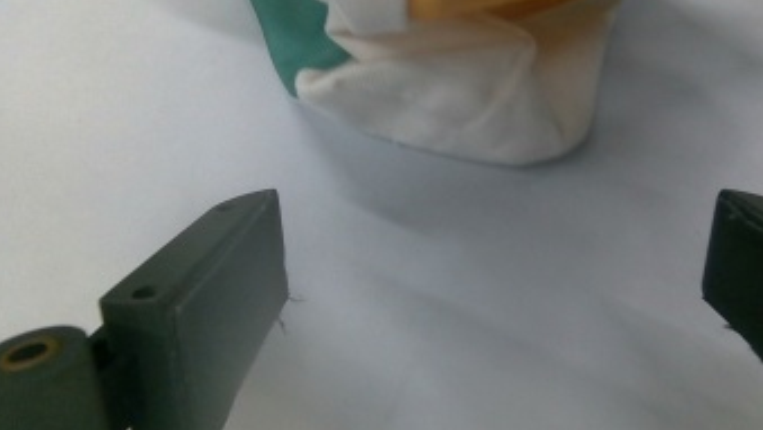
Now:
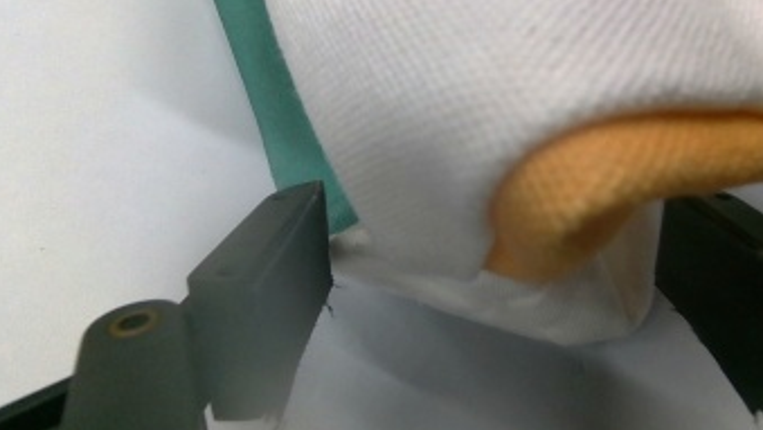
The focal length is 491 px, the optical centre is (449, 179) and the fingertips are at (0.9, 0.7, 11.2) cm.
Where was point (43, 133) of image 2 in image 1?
[75, 38]
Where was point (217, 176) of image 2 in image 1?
[225, 65]
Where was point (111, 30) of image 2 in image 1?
out of view
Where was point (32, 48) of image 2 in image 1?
out of view
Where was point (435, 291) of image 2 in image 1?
[406, 127]
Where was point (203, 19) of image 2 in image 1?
out of view
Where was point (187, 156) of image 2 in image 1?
[199, 51]
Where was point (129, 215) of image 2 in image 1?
[152, 94]
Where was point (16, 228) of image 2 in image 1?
[59, 106]
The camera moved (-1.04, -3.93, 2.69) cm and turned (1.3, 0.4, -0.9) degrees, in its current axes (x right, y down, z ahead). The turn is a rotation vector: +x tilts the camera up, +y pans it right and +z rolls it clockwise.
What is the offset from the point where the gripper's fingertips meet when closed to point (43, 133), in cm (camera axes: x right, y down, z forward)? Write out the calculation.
In image 1: (75, 38)
Lens distortion: small
Without the rotation = (75, 38) rotated by (-1.3, -0.4, 0.9) degrees = (74, 43)
Shift in y = 43 - 133 = -90 px
Pixels from centre = 43 - 179 = -136 px
Depth = (focal length * move down - pixels from centre * move ahead) / shift = (491 * (-3.93) - (-136) * 2.69) / (-90) = (-1929.63 - (-365.84)) / (-90) = -1563.79 / (-90) = 17.4 cm
Right of the camera: about -14.6 cm
Down from the camera: about -1.6 cm
Offset = (right, down, depth) - fingertips = (-14.6, -1.6, 17.4) - (0.9, 0.7, 11.2) = (-15.5, -2.3, 6.2) cm
Between the fingers? no
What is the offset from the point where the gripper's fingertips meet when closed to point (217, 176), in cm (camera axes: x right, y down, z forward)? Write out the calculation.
In image 1: (225, 65)
Lens distortion: small
Without the rotation = (225, 65) rotated by (-1.3, -0.4, 0.9) degrees = (224, 73)
Shift in y = 73 - 176 = -103 px
Pixels from centre = 73 - 179 = -106 px
Depth = (focal length * move down - pixels from centre * move ahead) / shift = (491 * (-3.93) - (-106) * 2.69) / (-103) = (-1929.63 - (-285.14)) / (-103) = -1644.49 / (-103) = 16.0 cm
Right of the camera = (x - centre x) * depth / focal length = (217 - 449) * 16.0 / 491 = -7.6 cm
Down from the camera = (y - centre y) * depth / focal length = (176 - 179) * 16.0 / 491 = -0.1 cm
Offset = (right, down, depth) - fingertips = (-7.6, -0.1, 16.0) - (0.9, 0.7, 11.2) = (-8.5, -0.8, 4.8) cm
Between the fingers? no
